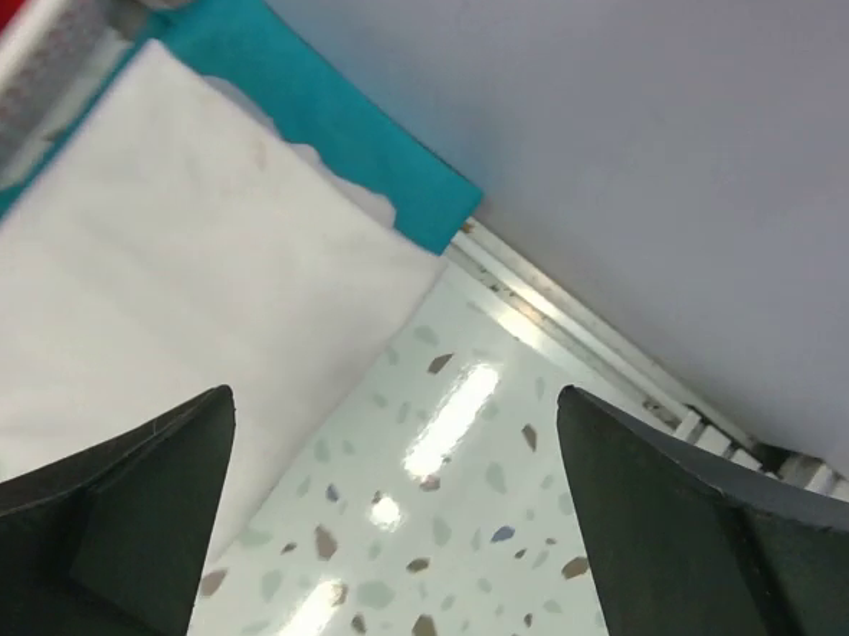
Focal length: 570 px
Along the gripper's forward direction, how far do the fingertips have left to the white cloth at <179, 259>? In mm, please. approximately 147 mm
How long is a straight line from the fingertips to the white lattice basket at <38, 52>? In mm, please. approximately 246 mm
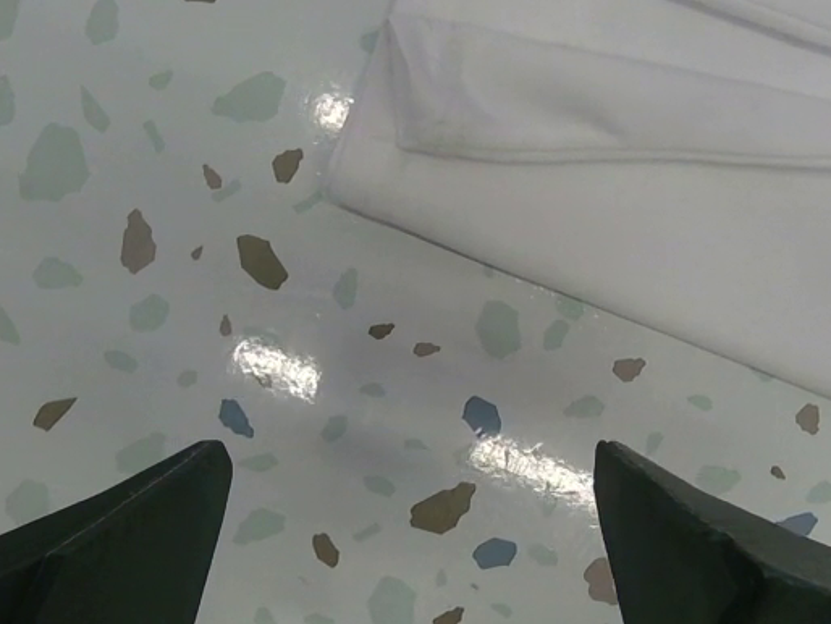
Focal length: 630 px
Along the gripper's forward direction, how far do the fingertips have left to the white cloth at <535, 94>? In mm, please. approximately 115 mm
